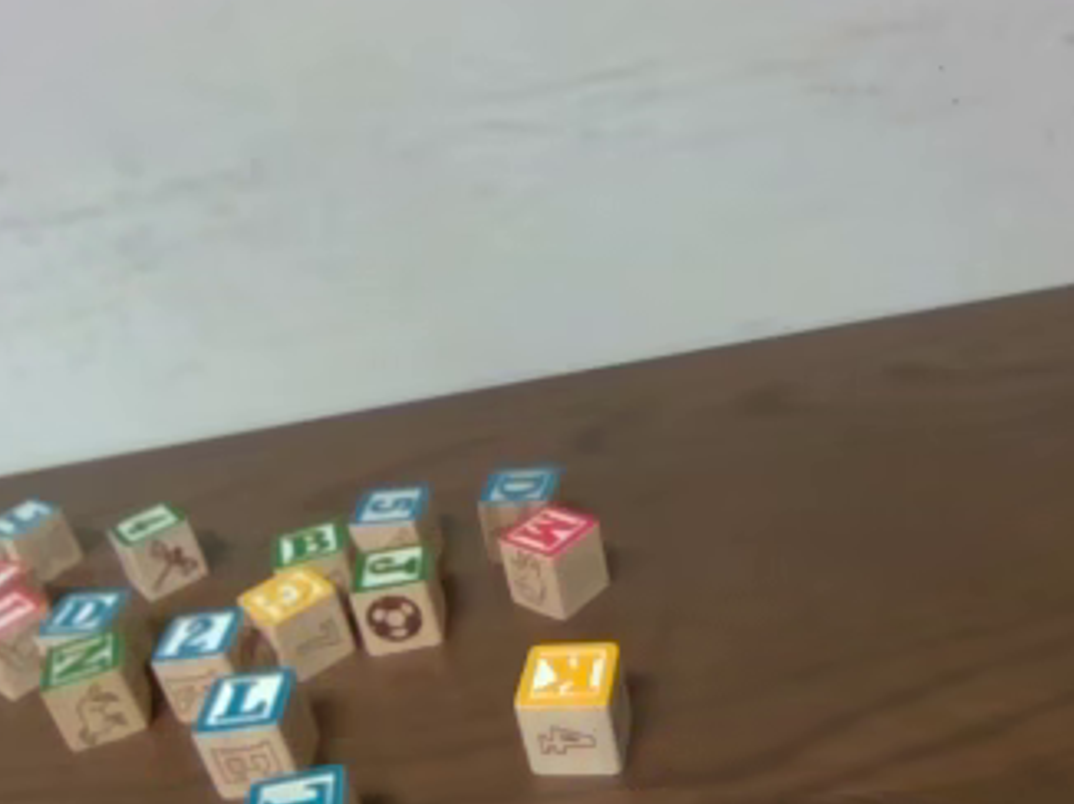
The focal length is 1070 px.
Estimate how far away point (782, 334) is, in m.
0.616
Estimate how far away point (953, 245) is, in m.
0.597
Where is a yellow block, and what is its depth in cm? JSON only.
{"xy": [571, 670], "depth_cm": 34.0}
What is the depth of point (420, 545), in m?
0.423
